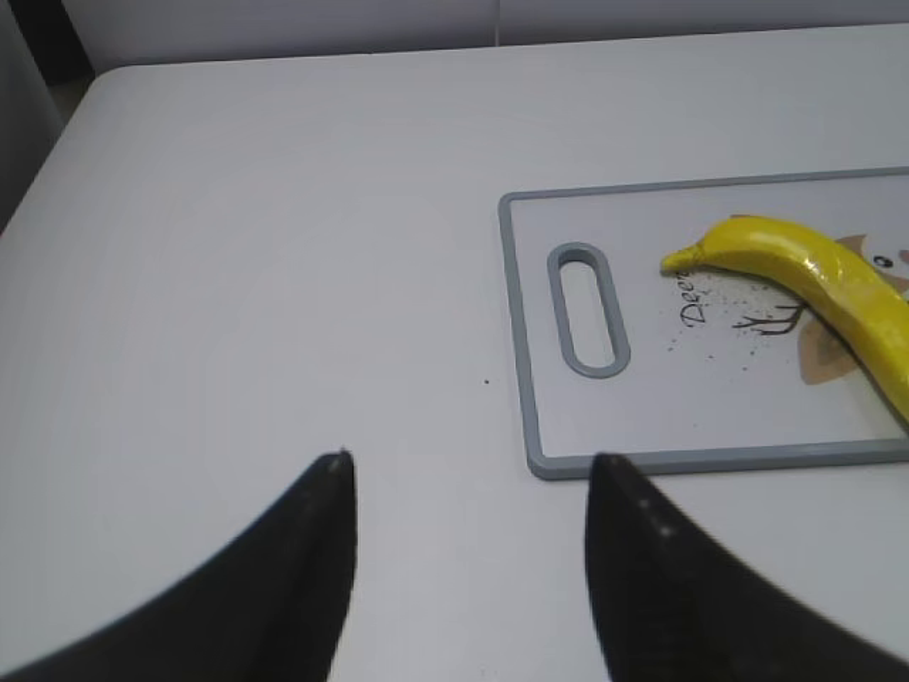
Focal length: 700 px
The arm's lateral step to align the jaws with the banana is 210 millimetres to the right.
Relative to the jaws, the side-to-side position of the cutting board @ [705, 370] is 139 millimetres to the right.
In camera coordinates, the cutting board has a depth of 404 millimetres.
